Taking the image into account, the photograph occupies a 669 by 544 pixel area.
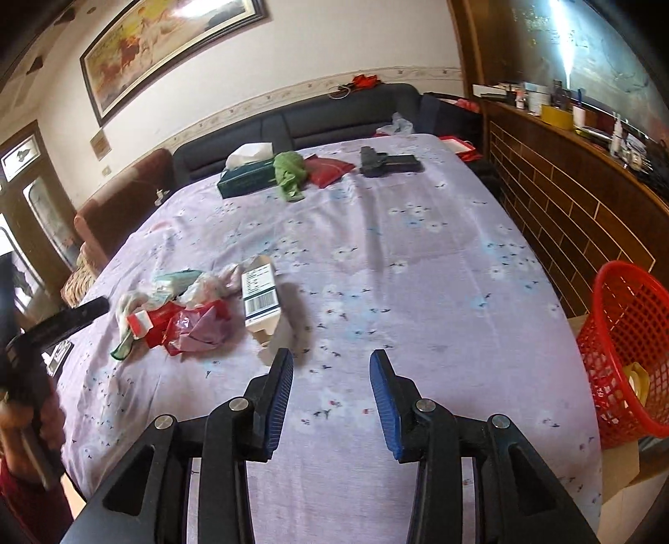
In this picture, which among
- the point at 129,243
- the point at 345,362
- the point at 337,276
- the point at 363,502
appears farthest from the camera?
the point at 129,243

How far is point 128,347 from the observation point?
0.847ft

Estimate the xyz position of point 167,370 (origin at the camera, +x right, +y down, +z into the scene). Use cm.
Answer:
(-18.4, 9.2, 23.8)

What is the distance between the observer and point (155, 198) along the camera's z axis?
4.999ft

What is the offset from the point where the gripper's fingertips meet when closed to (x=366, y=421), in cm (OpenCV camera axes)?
(2.6, 6.0, 4.0)

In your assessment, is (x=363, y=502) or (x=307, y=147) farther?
(x=307, y=147)

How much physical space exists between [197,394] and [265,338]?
95 mm

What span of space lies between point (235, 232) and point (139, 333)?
0.243 m

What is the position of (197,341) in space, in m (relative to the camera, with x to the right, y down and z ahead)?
(-0.128, 0.051, 0.223)

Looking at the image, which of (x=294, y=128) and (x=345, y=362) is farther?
(x=294, y=128)

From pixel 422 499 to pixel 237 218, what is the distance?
0.486 metres

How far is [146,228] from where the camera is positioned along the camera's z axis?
590 millimetres

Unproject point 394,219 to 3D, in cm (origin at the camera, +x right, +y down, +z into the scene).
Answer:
(8.8, -9.4, 33.4)

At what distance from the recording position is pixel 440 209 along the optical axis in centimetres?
32.9

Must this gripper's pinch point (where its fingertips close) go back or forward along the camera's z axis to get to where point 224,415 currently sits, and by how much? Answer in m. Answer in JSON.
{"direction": "back", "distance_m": 0.061}

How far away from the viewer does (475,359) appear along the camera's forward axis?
0.583 feet

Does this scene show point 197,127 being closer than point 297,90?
No

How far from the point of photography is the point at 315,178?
465 mm

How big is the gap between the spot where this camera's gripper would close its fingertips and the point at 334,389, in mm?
77

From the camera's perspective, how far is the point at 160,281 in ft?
0.876

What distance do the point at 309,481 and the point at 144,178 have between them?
208.4 cm

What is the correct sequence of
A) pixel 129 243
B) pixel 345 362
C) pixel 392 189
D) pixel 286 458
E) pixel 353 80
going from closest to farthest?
pixel 286 458 < pixel 345 362 < pixel 392 189 < pixel 129 243 < pixel 353 80

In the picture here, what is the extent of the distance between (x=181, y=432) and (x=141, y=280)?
45.6 centimetres

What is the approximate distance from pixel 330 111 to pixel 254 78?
0.663 metres

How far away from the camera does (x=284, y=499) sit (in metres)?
0.136

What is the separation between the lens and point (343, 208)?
0.374m

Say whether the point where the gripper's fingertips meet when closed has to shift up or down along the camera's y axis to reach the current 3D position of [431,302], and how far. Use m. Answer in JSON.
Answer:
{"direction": "up", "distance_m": 0.024}
